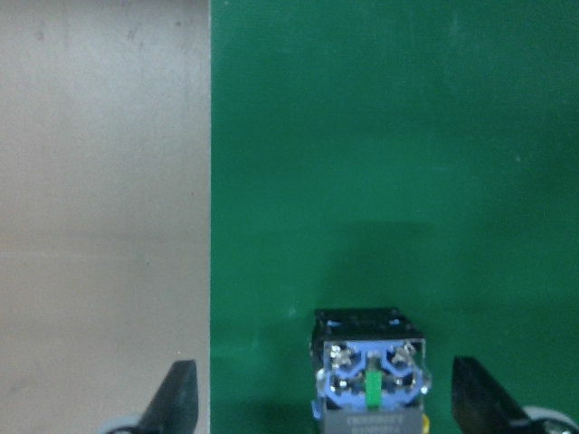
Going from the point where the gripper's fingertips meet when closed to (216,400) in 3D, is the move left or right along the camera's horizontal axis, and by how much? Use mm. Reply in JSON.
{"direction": "left", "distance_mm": 41}

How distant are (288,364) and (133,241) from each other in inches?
4.22

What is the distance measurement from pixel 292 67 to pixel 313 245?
2.48 inches

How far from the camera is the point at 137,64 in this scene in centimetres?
20.2

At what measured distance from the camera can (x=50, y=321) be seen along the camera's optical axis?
0.220m

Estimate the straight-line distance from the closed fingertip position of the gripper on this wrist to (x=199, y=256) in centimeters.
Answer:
9.1

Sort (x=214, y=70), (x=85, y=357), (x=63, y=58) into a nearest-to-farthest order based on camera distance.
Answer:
(x=214, y=70) < (x=63, y=58) < (x=85, y=357)

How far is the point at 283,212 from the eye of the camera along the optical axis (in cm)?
15.0

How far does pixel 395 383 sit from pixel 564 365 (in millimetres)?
74

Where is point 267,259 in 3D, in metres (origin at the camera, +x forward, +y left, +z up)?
(0.152, 0.010, -0.017)

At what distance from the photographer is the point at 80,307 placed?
21.9 cm

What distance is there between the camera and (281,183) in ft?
0.489

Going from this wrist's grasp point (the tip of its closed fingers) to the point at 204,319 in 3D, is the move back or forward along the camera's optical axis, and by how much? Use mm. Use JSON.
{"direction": "forward", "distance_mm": 62}

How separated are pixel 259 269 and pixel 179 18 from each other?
130mm

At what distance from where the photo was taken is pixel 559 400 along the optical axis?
0.530 feet

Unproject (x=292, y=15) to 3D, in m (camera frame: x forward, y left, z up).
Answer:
(0.142, 0.001, 0.067)

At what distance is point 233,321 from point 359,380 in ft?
0.162

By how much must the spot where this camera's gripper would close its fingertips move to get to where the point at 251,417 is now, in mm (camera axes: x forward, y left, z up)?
(1, 27, -18)

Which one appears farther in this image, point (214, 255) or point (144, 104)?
point (144, 104)

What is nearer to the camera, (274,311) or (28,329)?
(274,311)

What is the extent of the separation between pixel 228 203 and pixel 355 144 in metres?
0.050

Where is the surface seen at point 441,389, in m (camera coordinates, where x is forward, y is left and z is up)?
(0.161, -0.056, -0.068)

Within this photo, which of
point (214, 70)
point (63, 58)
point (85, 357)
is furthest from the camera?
point (85, 357)

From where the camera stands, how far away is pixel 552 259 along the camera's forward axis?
15.5 centimetres

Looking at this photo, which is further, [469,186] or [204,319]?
[204,319]

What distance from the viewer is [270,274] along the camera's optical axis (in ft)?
0.503

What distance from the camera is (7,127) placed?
0.673 ft
